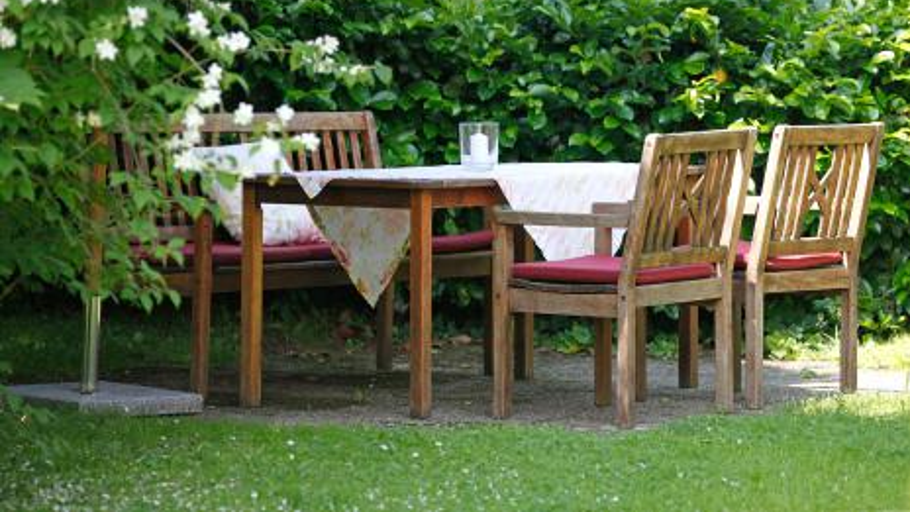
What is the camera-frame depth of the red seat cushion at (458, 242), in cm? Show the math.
Edges: (432, 246), (492, 239)
Real span across the view ≈ 20.9 cm
Apparent span = √((492 − 432)² + (246 − 239)²) = 60 px
Focal length ≈ 3510 px
Depth = focal length × real span ÷ apparent span = 3510 × 20.9 ÷ 60 = 1222.7 cm
